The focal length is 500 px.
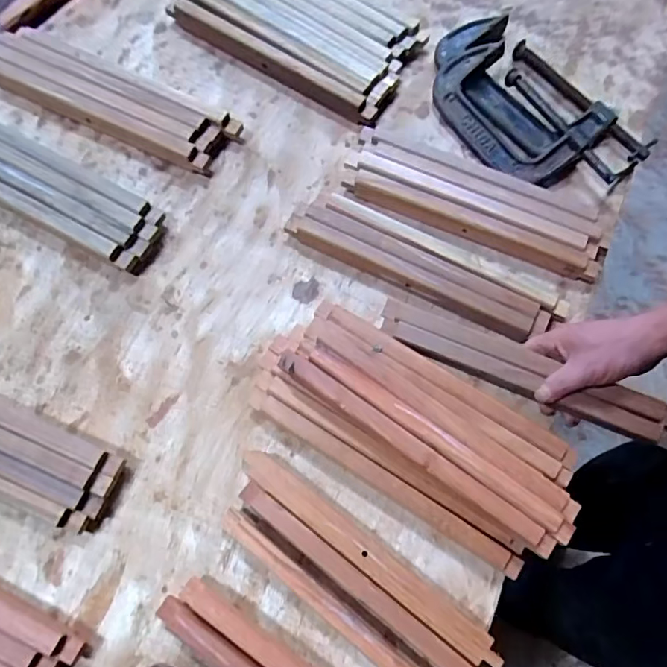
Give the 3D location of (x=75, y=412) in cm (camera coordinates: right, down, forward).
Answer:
(-27.1, 8.7, 53.5)

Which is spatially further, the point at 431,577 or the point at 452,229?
the point at 452,229

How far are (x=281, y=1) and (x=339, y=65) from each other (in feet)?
0.443

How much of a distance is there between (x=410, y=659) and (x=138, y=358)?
1.362 feet

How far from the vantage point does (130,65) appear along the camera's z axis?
0.713 m

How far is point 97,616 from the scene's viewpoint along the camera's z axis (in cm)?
45.5

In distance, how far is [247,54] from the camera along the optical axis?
69.7 centimetres

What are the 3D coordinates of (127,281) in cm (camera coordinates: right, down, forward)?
(-23.3, -5.5, 59.3)

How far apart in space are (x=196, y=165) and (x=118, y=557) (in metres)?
0.448

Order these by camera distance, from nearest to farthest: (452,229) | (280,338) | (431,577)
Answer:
1. (431,577)
2. (280,338)
3. (452,229)

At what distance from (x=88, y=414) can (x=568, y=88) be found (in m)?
0.734

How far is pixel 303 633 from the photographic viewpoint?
0.444m

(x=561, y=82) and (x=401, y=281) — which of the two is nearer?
(x=401, y=281)

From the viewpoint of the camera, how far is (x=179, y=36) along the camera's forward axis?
73.3 centimetres

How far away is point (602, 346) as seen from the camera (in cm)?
45.6

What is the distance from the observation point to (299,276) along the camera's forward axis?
593 millimetres

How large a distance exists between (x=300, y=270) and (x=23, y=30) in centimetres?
45.9

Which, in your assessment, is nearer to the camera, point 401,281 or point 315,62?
point 401,281

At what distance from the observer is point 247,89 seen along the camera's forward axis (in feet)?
2.296

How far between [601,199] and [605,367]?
0.917 feet

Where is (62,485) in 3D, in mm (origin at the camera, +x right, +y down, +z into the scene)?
(-258, 148, 477)

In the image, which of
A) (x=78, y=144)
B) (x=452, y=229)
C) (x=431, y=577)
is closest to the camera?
(x=431, y=577)

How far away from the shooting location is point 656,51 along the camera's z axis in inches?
28.96
